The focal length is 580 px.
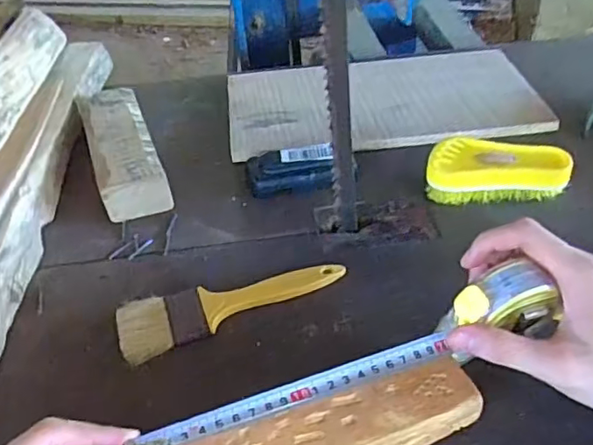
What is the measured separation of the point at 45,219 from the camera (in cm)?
53.5

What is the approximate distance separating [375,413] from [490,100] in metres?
0.432

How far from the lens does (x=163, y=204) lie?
0.535m

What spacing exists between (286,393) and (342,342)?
89 mm

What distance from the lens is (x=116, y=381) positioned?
1.308 feet

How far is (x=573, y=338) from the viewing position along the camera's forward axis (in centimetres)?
32.1

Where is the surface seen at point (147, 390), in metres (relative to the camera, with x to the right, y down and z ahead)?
(-0.101, 0.113, 0.389)

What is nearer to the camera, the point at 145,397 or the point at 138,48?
the point at 145,397

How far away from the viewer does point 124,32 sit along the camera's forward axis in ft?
8.223

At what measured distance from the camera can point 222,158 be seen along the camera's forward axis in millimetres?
592

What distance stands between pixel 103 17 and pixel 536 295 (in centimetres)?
261.6

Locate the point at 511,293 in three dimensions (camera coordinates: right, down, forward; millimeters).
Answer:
(126, 41, 335)

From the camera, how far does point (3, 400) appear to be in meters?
0.398

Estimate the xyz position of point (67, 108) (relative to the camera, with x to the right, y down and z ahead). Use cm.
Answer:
(-24.7, -12.3, 62.6)

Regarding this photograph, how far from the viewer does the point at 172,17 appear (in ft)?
8.372

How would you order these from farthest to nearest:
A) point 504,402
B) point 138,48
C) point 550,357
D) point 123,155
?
point 138,48 → point 123,155 → point 504,402 → point 550,357

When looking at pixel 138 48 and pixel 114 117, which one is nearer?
pixel 114 117

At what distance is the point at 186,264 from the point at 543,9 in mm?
1060

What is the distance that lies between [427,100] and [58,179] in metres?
0.400

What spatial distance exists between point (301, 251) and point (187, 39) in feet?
7.083

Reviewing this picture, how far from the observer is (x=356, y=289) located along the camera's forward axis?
1.498ft

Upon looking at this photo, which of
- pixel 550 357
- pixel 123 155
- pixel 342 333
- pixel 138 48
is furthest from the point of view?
pixel 138 48
